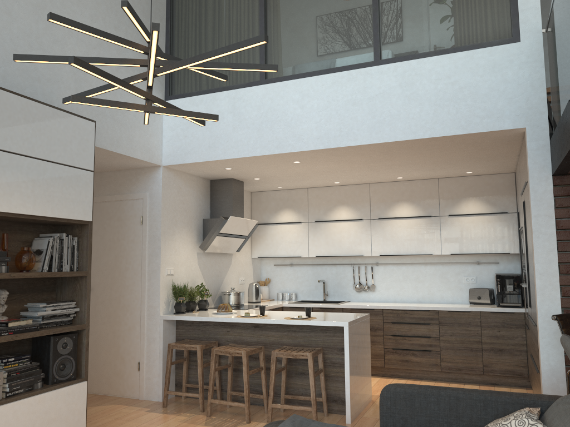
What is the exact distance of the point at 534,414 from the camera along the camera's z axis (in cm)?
239

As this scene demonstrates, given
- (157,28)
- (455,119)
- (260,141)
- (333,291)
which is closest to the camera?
(157,28)

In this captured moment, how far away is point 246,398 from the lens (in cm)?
426

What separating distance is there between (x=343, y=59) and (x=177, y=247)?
2.61m

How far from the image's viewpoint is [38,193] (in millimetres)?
3341

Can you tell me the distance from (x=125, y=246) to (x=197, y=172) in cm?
112

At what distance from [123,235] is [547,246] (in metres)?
4.03

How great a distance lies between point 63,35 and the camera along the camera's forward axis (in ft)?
13.3

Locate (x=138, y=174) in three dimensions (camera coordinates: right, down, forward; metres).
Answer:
(-1.57, -0.42, 5.30)

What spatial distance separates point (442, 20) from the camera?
167 inches

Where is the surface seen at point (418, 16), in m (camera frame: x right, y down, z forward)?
(1.17, -1.73, 4.33)

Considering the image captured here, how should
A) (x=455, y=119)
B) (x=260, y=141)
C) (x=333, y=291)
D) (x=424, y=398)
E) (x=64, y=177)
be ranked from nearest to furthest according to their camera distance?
(x=424, y=398)
(x=64, y=177)
(x=455, y=119)
(x=260, y=141)
(x=333, y=291)

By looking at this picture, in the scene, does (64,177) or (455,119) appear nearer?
(64,177)

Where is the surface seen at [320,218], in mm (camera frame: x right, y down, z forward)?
(477, 71, 6659)

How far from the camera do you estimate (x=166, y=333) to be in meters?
5.05

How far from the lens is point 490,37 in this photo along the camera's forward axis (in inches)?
160

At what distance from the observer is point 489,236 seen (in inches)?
229

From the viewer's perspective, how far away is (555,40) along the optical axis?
352 centimetres

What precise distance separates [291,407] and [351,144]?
233 centimetres

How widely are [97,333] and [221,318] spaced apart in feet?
5.07

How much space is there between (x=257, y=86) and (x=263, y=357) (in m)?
2.59

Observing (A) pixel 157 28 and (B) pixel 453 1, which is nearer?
(A) pixel 157 28

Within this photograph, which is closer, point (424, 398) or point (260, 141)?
point (424, 398)
